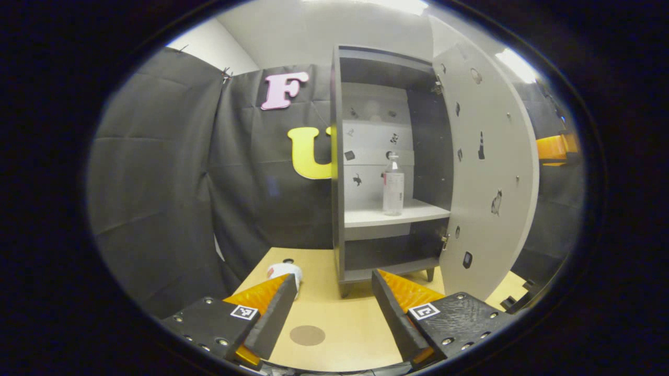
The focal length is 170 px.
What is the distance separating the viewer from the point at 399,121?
0.68 metres

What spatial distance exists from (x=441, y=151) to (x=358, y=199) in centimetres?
41.7

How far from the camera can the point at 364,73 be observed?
20.05 inches

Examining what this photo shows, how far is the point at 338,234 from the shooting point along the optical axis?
417 millimetres

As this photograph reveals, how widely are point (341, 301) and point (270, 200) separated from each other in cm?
66.0

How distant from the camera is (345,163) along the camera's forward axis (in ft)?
2.29

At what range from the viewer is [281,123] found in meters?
0.84

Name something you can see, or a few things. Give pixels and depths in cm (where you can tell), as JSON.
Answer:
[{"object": "cabinet", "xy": [339, 156], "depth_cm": 38.8}, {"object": "tabletop", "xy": [345, 323]}]

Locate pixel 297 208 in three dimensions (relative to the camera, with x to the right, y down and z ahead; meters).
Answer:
(-0.192, 0.107, 0.872)

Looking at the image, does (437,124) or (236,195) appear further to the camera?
(236,195)

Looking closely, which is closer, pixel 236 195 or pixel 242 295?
pixel 242 295

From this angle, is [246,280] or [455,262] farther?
[246,280]

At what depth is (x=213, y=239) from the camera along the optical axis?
2.371 ft

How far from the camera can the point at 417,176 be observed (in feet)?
2.21

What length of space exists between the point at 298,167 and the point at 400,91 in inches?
27.77

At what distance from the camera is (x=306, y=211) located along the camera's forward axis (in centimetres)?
87.8

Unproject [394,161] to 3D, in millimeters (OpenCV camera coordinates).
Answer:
(184, -101, 473)

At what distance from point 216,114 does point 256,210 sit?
75.8 cm
